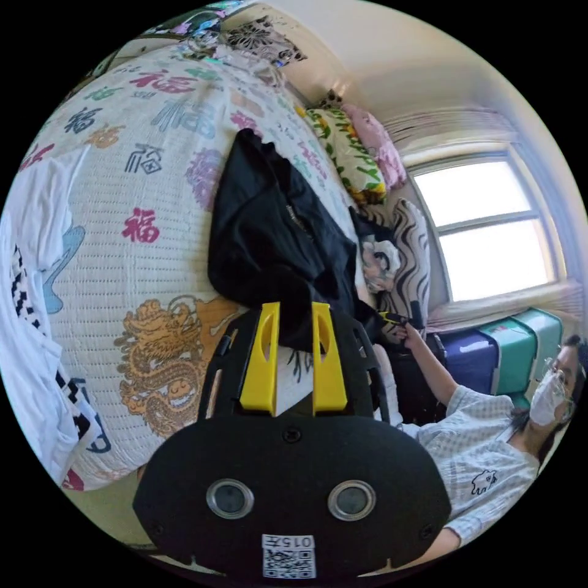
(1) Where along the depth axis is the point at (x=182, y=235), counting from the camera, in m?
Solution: Approximately 0.25 m.
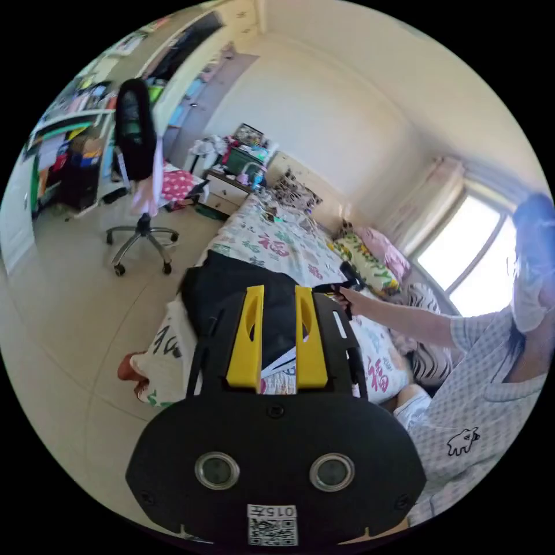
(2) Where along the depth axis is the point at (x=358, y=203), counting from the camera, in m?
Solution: Approximately 2.80 m.
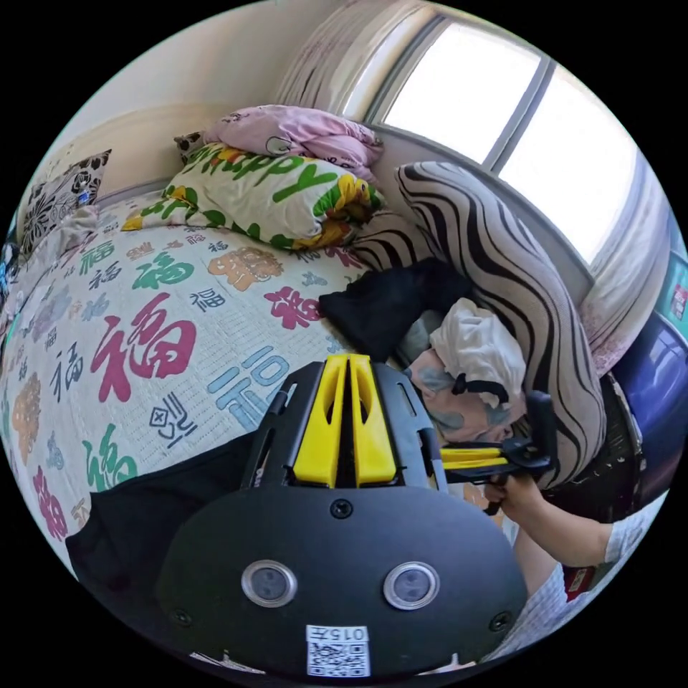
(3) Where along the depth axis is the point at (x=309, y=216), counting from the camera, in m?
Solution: Approximately 0.58 m.
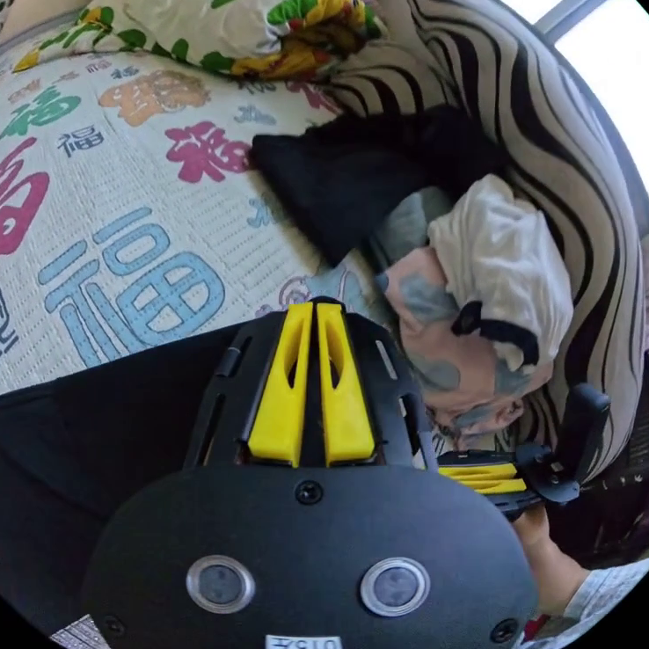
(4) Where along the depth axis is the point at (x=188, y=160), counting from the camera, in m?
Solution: Approximately 0.28 m.
